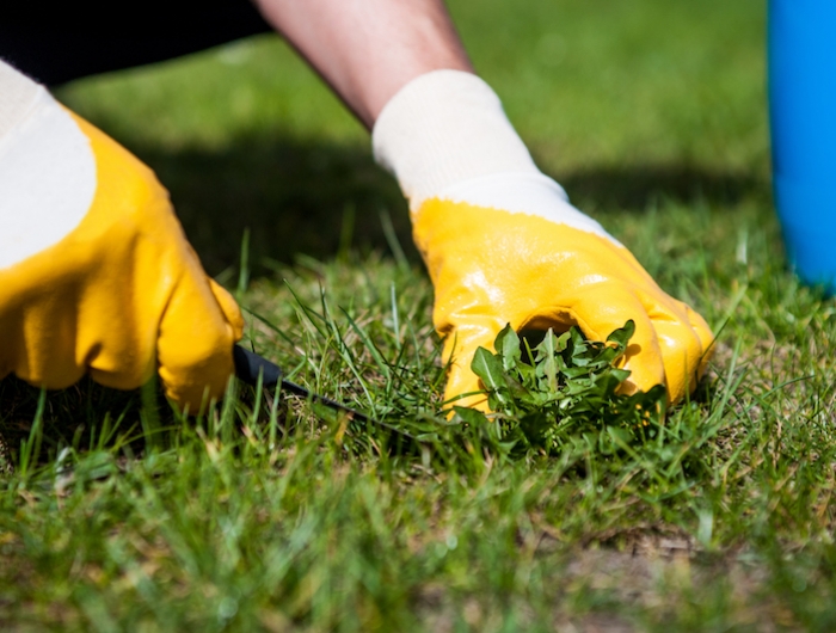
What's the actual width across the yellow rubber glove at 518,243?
89 millimeters.
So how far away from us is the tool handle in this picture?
549 millimeters.
